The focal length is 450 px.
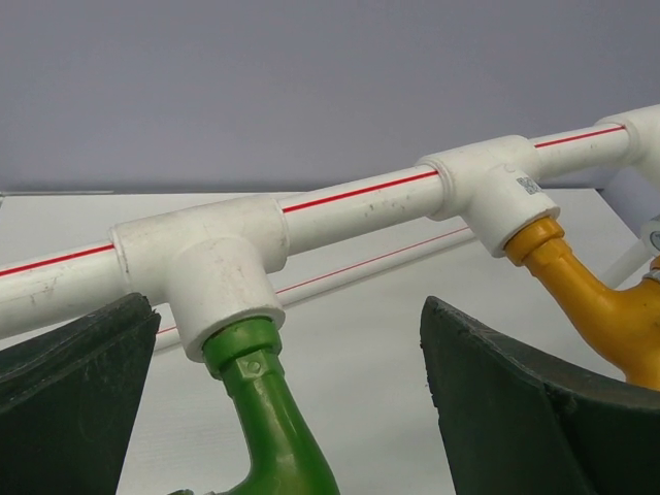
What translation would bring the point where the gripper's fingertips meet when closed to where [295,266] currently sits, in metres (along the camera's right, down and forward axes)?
(-0.038, 0.010, 0.514)

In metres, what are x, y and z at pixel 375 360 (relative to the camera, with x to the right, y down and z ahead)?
(0.059, 0.148, 0.590)

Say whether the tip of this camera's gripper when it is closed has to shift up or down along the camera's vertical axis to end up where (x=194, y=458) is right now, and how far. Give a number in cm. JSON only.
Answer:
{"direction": "down", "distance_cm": 20.7}

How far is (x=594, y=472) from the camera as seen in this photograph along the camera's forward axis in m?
0.06

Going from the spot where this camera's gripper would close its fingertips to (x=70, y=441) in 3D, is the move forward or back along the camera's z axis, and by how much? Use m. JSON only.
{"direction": "back", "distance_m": 0.057}

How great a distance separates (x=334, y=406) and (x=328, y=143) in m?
0.41

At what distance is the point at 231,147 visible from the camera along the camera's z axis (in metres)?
0.69

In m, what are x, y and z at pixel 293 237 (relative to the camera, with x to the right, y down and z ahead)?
(-0.017, -0.004, 0.200)

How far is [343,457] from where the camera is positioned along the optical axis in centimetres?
49.9

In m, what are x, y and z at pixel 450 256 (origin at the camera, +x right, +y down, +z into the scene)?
(0.195, 0.015, 0.747)

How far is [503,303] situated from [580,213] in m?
0.33

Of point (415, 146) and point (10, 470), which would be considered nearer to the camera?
point (10, 470)

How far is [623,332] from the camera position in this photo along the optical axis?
20.5cm

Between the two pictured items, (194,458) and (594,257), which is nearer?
(194,458)

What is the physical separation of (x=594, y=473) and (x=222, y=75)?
24.38 inches

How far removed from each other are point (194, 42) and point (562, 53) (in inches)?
21.12

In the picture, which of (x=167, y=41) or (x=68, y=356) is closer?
(x=68, y=356)

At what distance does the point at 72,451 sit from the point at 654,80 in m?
0.97

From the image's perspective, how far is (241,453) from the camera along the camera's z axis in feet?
1.57

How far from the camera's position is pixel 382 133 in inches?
28.93

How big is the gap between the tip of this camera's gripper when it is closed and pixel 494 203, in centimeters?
13.4

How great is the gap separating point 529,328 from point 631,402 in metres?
0.67

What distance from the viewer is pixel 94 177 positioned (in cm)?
67.5

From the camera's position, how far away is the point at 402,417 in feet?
1.79

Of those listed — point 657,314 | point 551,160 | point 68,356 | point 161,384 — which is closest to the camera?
point 68,356

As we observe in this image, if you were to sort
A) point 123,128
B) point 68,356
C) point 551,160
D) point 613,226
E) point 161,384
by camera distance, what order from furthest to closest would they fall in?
point 613,226, point 123,128, point 161,384, point 551,160, point 68,356

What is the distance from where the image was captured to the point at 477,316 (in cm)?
67.5
